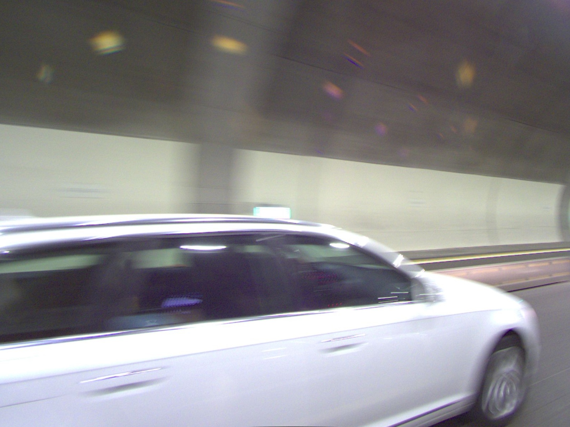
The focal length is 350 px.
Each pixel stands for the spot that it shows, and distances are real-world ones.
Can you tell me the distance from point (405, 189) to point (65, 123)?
10.7 metres

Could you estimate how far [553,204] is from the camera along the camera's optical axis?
61.0 ft

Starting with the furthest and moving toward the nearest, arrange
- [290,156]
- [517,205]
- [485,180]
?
[517,205] > [485,180] > [290,156]

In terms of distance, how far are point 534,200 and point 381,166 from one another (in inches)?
430

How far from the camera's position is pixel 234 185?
31.7 feet

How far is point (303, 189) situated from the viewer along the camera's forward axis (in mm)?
10766

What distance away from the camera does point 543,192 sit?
17814mm

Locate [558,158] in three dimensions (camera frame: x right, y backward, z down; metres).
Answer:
(13.63, -17.09, -2.64)

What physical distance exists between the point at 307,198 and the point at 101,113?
588 cm

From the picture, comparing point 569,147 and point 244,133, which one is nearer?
point 244,133

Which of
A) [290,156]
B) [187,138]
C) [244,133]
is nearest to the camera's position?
[187,138]

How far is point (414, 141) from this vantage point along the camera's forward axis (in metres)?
12.3

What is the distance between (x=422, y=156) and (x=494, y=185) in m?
5.18

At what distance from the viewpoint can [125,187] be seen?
8394 millimetres

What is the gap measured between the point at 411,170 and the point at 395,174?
0.75 m

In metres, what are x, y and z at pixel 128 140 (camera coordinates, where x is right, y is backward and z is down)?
(-3.61, -8.22, -1.63)

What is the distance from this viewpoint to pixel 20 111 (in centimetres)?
716

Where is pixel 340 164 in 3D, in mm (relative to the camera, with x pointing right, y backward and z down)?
(1776, -11252, -1501)

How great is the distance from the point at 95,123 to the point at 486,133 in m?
13.4

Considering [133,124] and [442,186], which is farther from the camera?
[442,186]

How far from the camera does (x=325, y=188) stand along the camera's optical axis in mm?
11158

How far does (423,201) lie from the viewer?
13.5 meters

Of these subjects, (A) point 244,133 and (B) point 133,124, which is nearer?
(B) point 133,124
